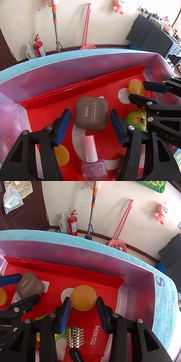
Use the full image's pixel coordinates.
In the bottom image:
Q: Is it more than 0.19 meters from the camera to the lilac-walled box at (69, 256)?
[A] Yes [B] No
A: [B]
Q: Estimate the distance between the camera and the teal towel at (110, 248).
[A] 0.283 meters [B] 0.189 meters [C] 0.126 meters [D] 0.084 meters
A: [B]
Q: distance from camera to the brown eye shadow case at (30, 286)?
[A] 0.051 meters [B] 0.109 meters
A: [B]
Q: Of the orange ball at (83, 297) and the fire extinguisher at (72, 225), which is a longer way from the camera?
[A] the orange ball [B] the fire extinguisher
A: [B]
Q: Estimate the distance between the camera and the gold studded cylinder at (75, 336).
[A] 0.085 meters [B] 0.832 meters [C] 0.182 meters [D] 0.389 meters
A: [A]
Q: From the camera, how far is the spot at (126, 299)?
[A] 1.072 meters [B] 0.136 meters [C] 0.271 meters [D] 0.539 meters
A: [B]
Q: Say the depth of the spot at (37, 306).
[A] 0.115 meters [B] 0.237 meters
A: [A]
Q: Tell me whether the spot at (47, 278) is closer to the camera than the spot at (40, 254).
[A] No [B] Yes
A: [A]
